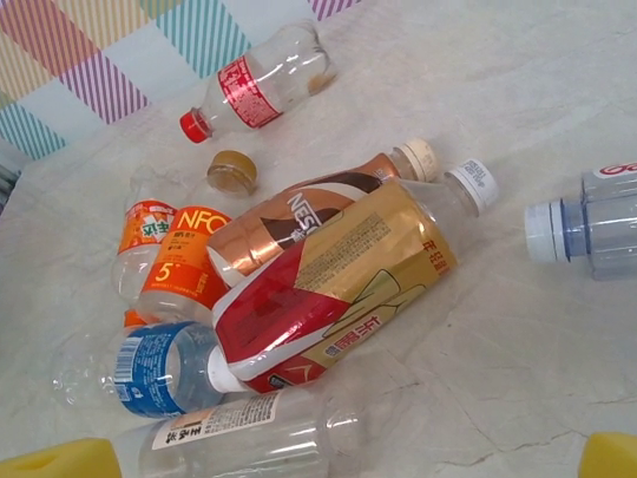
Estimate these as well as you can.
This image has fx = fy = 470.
Question: After a horizontal flip of the picture, which one should I tell a viewer is the leftmost, the copper-brown bottle seen at (322,200) or the blue-labelled bottle seen at (157,366)?
Answer: the copper-brown bottle

Question: If the image were displayed upside down on a monitor, which of the red label seen at (247,95) or the white label seen at (249,414) would a viewer see further down the screen?
Answer: the red label

Question: If the arm adds an item to the left end of the row formed by the copper-brown bottle seen at (322,200) and the blue-labelled bottle seen at (157,366), which one does it go next to, the blue-labelled bottle seen at (157,366) or the copper-brown bottle seen at (322,200)?
Answer: the blue-labelled bottle

Question: If the camera were focused on the blue-labelled bottle seen at (157,366), would switching to the red label seen at (247,95) mean focusing farther away?
Answer: yes

